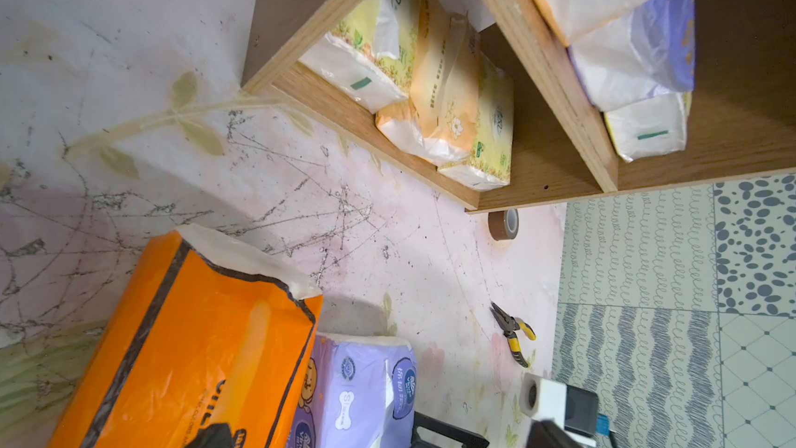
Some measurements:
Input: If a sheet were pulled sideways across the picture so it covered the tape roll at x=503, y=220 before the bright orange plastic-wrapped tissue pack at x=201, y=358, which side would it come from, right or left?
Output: right
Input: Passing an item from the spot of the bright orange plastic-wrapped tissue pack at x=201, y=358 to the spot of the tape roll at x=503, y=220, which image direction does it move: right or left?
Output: right
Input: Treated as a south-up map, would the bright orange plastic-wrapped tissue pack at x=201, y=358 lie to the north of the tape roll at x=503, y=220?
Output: yes
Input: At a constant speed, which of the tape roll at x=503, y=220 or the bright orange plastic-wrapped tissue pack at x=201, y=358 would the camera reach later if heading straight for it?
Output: the tape roll
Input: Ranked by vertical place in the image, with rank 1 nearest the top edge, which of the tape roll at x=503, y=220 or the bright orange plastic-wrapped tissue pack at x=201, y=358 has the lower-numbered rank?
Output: the tape roll
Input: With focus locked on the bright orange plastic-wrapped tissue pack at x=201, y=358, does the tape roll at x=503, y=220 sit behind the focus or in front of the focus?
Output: behind the focus
